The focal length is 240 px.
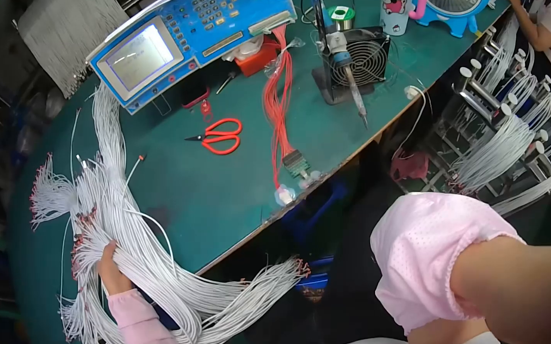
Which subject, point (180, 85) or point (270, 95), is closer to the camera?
point (270, 95)

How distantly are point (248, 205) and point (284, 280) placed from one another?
0.254m

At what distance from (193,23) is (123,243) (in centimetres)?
44.5

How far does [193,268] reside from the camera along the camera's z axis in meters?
0.388

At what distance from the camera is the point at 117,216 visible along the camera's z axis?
0.412 metres

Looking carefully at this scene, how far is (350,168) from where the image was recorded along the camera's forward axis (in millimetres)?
889

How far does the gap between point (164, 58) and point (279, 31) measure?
9.10 inches

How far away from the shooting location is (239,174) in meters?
0.430

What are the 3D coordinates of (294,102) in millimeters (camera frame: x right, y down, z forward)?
(38, -139, 462)

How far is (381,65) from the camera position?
0.394m

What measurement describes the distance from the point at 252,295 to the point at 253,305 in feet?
0.072

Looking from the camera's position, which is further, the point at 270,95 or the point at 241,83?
the point at 241,83

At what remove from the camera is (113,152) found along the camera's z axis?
0.492 meters

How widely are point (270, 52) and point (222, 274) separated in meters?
0.552

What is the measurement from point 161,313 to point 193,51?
1.640 feet

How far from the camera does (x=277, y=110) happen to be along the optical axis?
44.8 cm

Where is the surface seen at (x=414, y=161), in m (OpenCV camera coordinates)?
(0.676, -0.044, 1.020)

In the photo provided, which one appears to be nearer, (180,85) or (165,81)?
(165,81)

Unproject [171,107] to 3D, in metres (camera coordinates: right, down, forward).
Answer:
(-0.260, -0.154, 0.534)

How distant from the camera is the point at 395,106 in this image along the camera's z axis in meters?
0.416

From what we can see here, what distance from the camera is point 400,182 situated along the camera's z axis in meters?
1.119
